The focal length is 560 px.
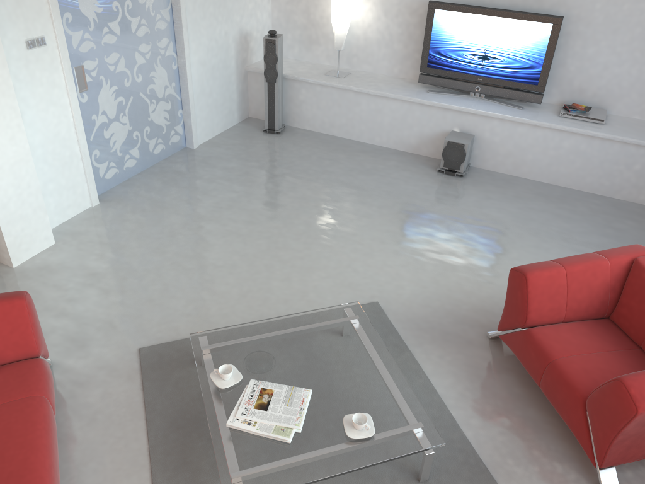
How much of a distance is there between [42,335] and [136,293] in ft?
3.26

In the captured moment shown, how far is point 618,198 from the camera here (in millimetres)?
5673

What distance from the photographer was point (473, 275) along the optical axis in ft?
14.7

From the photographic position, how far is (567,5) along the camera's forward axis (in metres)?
5.58

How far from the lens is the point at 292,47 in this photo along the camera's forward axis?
7.13 meters

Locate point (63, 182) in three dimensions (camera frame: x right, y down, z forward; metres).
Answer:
(-2.22, -0.51, 4.79)

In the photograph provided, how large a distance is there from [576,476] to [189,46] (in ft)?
16.7

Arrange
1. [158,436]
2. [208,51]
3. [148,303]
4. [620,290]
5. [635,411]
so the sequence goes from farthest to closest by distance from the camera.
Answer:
[208,51] > [148,303] > [620,290] > [158,436] > [635,411]

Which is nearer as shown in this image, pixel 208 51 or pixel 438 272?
pixel 438 272

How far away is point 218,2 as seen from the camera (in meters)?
6.02

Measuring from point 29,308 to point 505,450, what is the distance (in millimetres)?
2713

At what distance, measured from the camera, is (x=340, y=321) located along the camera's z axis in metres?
3.50

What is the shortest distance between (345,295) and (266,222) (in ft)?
4.01

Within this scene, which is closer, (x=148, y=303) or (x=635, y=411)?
(x=635, y=411)

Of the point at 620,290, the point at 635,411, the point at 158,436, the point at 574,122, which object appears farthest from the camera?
the point at 574,122

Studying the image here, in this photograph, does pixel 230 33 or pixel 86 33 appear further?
pixel 230 33

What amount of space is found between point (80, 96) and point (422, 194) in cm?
329

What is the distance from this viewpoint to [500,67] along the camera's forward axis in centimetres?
591

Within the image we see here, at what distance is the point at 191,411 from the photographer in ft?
10.6

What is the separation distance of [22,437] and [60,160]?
2.77m

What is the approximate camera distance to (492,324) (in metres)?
3.98

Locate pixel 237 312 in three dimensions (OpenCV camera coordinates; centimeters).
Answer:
(-60, 51, 398)

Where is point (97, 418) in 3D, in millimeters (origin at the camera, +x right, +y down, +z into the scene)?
(-1277, 1001, 3176)
